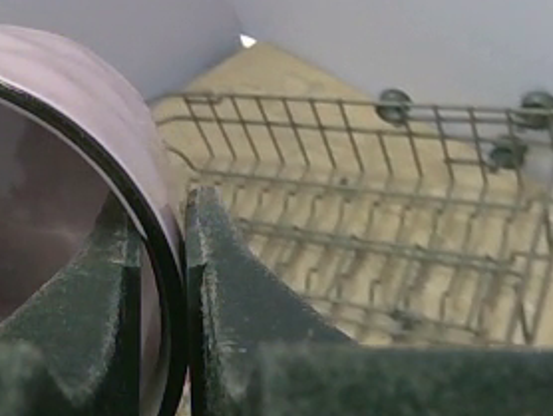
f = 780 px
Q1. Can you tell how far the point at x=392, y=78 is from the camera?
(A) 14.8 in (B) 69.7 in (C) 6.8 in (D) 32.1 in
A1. (D) 32.1 in

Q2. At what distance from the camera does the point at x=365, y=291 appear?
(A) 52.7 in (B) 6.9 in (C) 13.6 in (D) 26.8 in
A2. (D) 26.8 in

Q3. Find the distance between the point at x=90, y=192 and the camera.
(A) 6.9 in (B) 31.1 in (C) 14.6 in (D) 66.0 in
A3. (A) 6.9 in

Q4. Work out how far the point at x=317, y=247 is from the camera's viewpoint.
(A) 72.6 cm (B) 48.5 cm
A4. (A) 72.6 cm

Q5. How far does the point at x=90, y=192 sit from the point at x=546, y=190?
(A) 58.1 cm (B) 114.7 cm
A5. (A) 58.1 cm

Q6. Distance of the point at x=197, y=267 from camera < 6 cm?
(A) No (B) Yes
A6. (A) No

